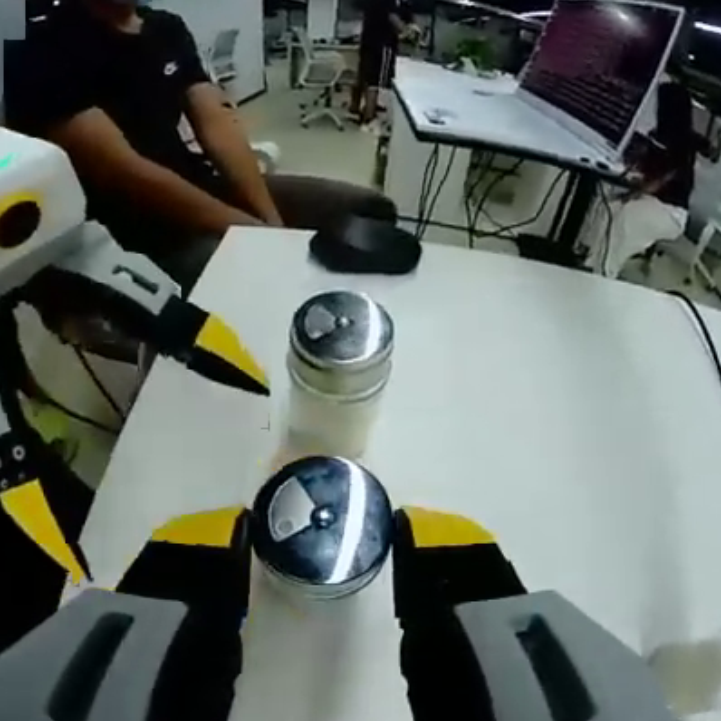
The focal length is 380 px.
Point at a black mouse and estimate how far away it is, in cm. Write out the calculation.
Location: (355, 245)
Opposite edges: (310, 243), (421, 247)
Span in the image = √((421 - 310)² + (247 - 243)²) = 111 px
Actual span ≈ 10.2 cm
Distance = focal length × actual span / span in the image = 380 × 10.2 / 111 = 34.9 cm
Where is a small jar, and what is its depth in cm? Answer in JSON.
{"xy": [339, 332], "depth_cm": 15.8}
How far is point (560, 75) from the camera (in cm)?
39.4
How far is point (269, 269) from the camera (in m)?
0.33
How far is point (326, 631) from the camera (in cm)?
14.3
